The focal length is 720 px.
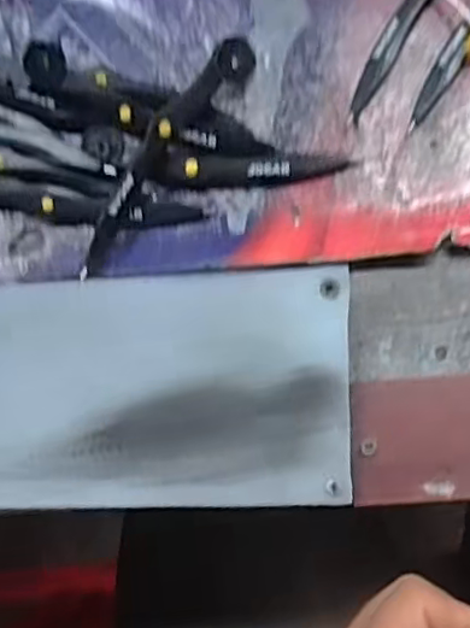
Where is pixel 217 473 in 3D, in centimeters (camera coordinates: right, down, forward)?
(-0.7, 6.5, 28.8)

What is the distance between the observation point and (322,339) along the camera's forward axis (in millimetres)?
289

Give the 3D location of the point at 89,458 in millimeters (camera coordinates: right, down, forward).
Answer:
(-60, 60, 294)

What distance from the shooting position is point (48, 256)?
317 mm

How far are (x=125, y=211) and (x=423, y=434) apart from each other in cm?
15.3

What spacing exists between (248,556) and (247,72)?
303 millimetres

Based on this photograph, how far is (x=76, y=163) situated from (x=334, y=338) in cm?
13.1

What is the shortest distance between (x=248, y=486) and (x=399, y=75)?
7.17 inches

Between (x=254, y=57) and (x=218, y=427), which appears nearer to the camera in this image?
(x=218, y=427)

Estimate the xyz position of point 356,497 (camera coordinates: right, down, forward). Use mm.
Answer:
(48, 73, 278)

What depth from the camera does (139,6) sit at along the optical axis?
337 mm

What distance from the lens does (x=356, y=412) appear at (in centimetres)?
28.7

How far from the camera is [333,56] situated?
1.039 feet

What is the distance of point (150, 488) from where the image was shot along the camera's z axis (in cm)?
28.8

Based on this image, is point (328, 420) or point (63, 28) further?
point (63, 28)

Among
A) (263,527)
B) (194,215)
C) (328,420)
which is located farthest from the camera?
(263,527)

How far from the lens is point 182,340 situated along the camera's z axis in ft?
0.977

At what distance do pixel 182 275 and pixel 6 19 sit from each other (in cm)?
14.5

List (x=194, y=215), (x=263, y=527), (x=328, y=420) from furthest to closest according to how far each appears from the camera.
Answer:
1. (x=263, y=527)
2. (x=194, y=215)
3. (x=328, y=420)

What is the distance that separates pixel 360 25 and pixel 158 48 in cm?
8.8

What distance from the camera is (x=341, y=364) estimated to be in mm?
285

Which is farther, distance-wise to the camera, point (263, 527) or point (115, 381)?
point (263, 527)

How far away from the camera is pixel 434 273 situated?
11.61 inches
